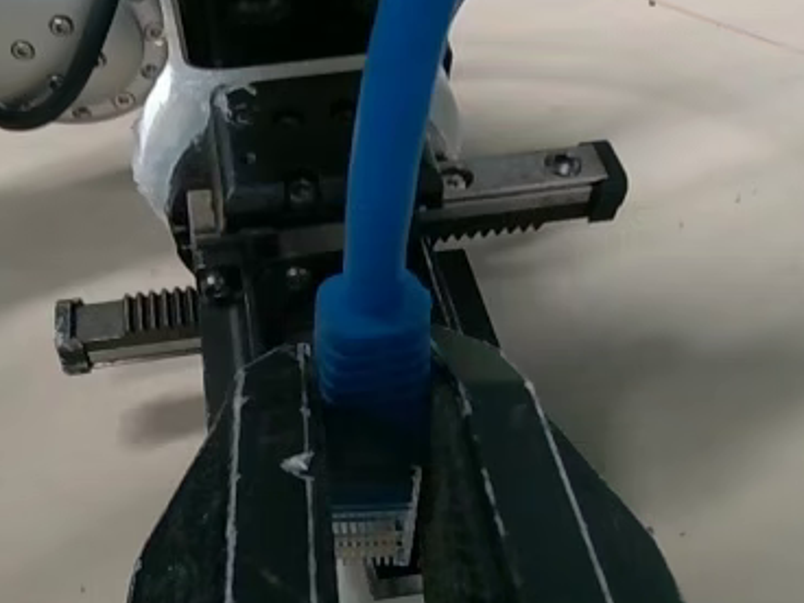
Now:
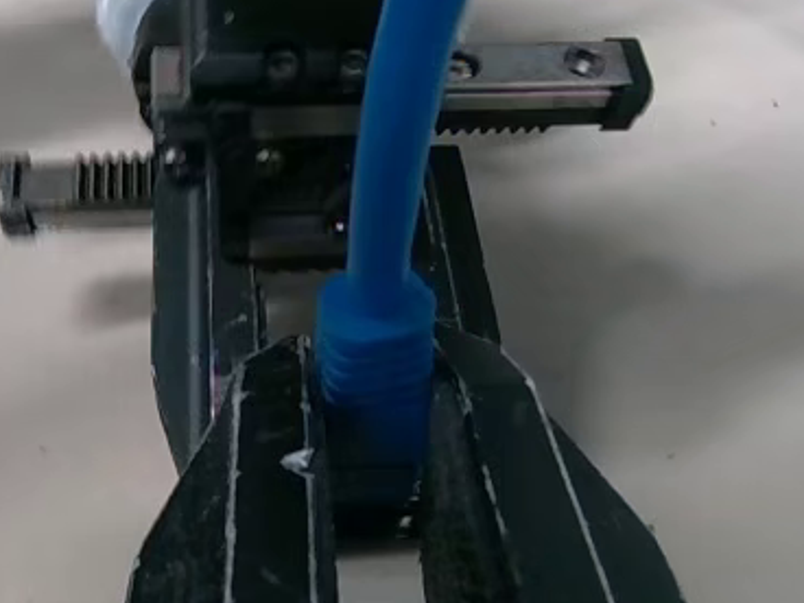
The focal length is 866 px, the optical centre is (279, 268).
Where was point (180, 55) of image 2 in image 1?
[212, 195]
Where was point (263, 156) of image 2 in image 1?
[292, 272]
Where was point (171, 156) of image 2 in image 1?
[211, 281]
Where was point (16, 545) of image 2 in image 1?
out of view
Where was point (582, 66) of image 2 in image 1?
[562, 168]
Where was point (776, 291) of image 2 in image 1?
[771, 356]
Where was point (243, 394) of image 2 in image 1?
on the gripper
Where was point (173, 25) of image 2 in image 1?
[203, 170]
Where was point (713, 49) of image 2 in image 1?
[680, 150]
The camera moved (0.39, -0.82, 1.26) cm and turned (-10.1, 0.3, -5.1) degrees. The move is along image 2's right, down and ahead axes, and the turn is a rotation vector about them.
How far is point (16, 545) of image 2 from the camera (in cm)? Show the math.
Match in image 1: out of view, so can't triangulate
Depth: about 12.5 cm
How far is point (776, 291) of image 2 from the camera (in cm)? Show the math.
Match in image 1: (771, 356)
Lens distortion: small
Without the rotation = (771, 356) rotated by (10.1, -0.3, 5.1) degrees = (759, 246)
Parallax in y = 246 - 291 = -45 px
Pixels from centre = 246 - 268 = -22 px
Depth = (focal length * move down - pixels from centre * move ahead) / parallax = (866 * (-0.82) - (-22) * 1.26) / (-45) = (-710.12 - (-27.72)) / (-45) = -682.4 / (-45) = 15.2 cm
